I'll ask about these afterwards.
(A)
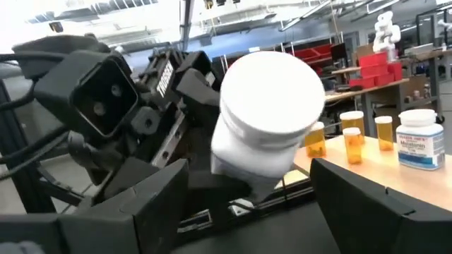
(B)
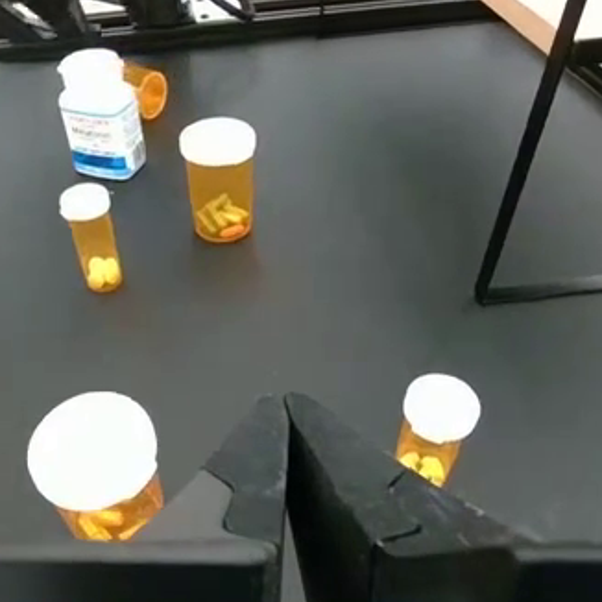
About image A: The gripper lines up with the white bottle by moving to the right.
